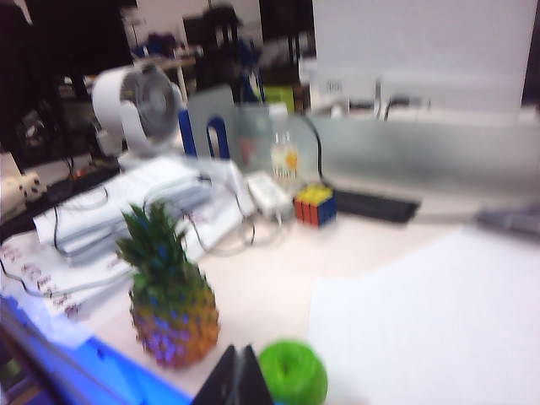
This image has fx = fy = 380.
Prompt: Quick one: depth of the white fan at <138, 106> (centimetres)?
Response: It's 99.8 centimetres away.

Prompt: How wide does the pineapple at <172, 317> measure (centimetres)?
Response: My estimate is 8.7 centimetres.

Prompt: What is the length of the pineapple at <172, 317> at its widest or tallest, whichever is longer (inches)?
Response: Approximately 8.1 inches.

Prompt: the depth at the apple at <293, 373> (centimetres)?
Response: It's roughly 37.5 centimetres from the lens.

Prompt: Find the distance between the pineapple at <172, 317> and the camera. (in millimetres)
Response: Estimated at 440 millimetres.

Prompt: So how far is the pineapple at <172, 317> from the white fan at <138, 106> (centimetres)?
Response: approx 71.4 centimetres

